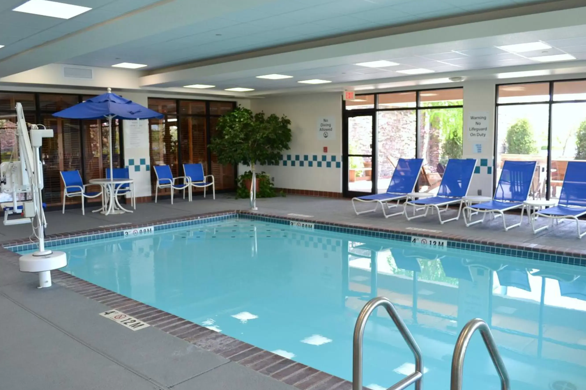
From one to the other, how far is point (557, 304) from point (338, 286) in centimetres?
215

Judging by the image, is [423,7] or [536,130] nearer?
[423,7]

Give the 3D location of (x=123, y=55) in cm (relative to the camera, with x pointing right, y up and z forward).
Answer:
(-269, 223, 843)

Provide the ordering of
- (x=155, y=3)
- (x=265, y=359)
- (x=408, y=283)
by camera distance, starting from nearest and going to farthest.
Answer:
(x=265, y=359)
(x=155, y=3)
(x=408, y=283)

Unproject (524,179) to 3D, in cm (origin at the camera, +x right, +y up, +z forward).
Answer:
(369, 24, 845)

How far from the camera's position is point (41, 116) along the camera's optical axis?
10307mm

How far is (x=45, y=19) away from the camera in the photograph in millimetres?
5201

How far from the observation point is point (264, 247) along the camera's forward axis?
7.62 m

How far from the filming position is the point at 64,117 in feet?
30.9

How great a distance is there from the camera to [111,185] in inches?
382

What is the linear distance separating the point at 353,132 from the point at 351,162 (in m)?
0.69

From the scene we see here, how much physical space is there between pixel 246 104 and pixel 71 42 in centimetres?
775

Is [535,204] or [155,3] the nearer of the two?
[155,3]

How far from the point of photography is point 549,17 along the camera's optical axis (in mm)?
5367

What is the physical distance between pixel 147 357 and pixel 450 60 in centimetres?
617

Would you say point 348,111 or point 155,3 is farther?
point 348,111

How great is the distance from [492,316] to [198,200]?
8.24m

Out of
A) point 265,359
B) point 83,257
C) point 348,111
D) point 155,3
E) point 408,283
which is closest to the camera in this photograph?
point 265,359

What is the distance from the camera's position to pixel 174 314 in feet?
16.0

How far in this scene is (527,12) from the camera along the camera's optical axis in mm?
5649

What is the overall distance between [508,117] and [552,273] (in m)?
4.43

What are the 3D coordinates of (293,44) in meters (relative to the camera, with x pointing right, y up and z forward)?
(0.00, 2.21, 7.78)

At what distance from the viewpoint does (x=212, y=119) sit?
43.4 feet
